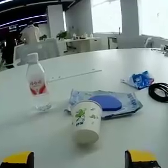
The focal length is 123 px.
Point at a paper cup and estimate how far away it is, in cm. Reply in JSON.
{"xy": [86, 121], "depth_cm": 23.4}
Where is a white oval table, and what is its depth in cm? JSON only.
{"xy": [6, 129], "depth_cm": 30.4}
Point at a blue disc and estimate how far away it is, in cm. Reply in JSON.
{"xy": [108, 102], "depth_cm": 35.9}
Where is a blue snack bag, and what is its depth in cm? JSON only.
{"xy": [140, 79], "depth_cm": 47.3}
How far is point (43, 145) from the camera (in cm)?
25.6
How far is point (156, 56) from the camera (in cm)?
97.1
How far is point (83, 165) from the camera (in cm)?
20.5
